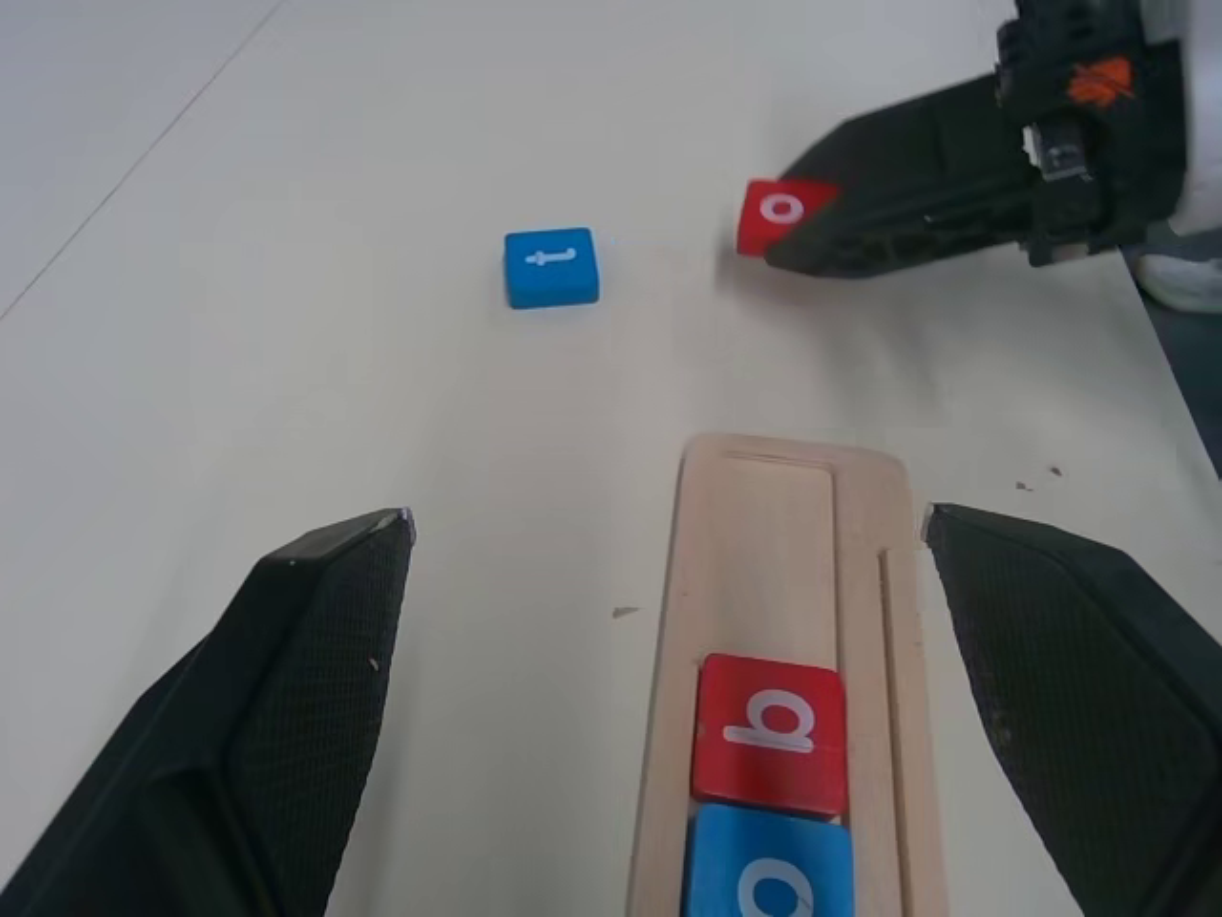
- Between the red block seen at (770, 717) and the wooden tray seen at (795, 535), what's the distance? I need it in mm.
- It comes to 46 millimetres.
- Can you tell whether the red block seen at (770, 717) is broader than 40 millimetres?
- No.
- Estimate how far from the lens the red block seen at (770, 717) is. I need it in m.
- Its depth is about 0.151 metres.
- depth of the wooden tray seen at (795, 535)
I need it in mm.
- 180 millimetres, roughly.
